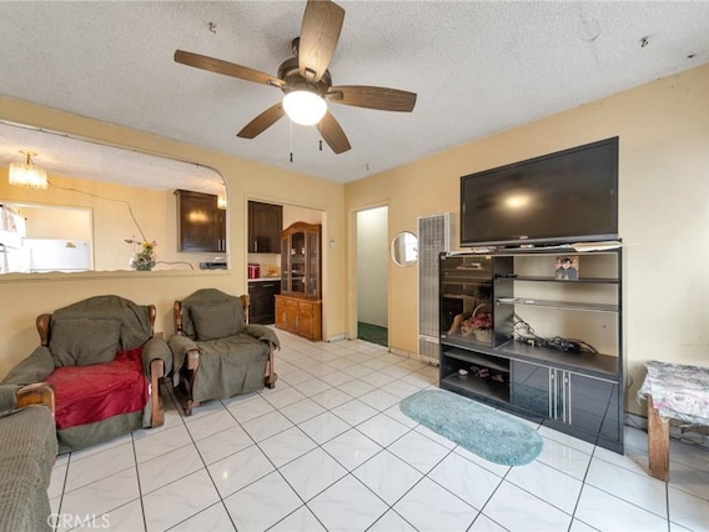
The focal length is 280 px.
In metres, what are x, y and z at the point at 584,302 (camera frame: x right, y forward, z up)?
(1.95, 2.35, -0.31)

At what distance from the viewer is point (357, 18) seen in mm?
1518

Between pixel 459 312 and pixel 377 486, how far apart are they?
180 centimetres

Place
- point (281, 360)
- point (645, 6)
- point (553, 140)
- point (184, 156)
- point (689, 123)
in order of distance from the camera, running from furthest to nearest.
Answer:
point (281, 360), point (184, 156), point (553, 140), point (689, 123), point (645, 6)

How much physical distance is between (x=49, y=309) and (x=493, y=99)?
4217 mm

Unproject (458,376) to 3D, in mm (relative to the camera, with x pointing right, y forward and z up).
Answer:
(1085, 2887, -1152)

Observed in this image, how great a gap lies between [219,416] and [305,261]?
281cm

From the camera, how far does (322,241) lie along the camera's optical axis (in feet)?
14.8

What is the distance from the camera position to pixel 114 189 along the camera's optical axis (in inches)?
112

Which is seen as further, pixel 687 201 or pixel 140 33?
pixel 687 201

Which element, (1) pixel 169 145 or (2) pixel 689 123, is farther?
(1) pixel 169 145

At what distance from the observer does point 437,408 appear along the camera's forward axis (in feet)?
8.04

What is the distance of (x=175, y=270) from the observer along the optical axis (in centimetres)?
305

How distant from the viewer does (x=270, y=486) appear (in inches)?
63.5

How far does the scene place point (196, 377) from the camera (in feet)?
7.72

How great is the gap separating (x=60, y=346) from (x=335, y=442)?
2.33 m

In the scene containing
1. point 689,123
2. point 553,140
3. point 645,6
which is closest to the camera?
point 645,6

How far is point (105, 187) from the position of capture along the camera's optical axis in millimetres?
2799

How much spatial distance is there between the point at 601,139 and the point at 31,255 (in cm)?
498

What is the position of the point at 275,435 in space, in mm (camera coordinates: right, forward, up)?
(-602, 2089, -1280)

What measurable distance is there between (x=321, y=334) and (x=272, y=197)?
228 cm

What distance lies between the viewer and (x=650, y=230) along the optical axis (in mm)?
2098
